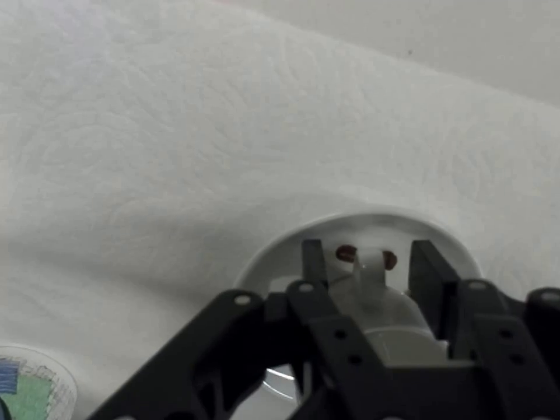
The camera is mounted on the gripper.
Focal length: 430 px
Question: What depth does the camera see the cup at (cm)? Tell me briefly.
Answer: Roughly 16.5 centimetres from the viewpoint.

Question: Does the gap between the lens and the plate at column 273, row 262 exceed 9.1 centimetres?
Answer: Yes

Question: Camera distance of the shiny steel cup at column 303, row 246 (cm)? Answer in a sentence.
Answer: I'd need a view that shows the shiny steel cup, and this one doesn't.

